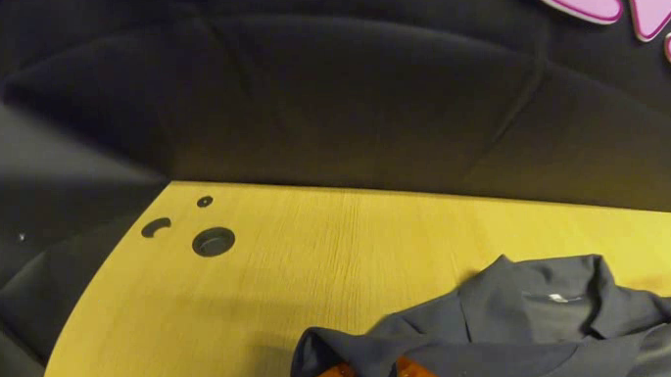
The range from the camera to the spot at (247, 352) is nine inches.
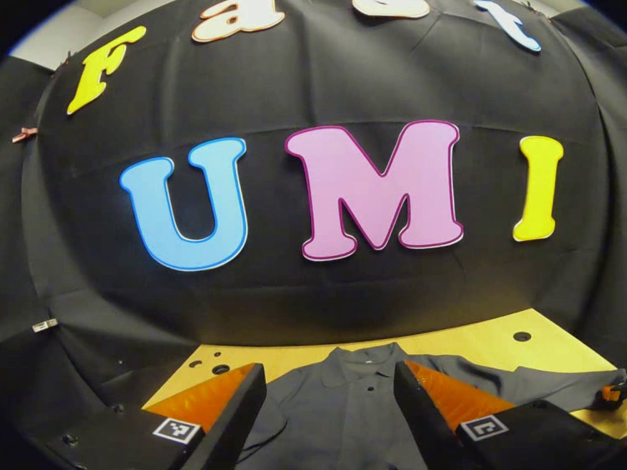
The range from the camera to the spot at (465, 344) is twenty-two inches.
